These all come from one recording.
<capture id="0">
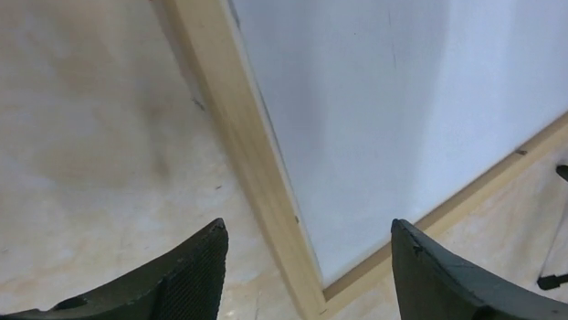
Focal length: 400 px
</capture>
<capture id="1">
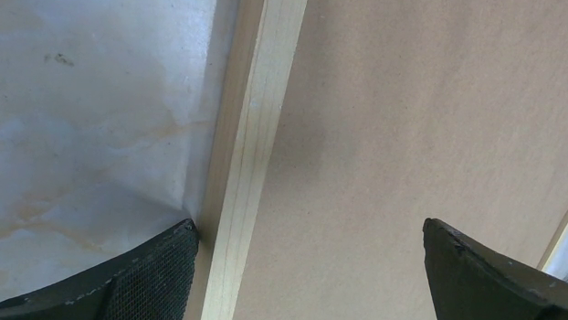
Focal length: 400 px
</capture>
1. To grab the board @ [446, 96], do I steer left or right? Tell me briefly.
It's right for the board @ [446, 96].
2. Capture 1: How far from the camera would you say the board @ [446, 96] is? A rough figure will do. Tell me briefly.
The board @ [446, 96] sits about 0.20 m away.
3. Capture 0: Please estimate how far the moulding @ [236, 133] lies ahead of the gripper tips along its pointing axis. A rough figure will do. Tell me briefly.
About 0.04 m.
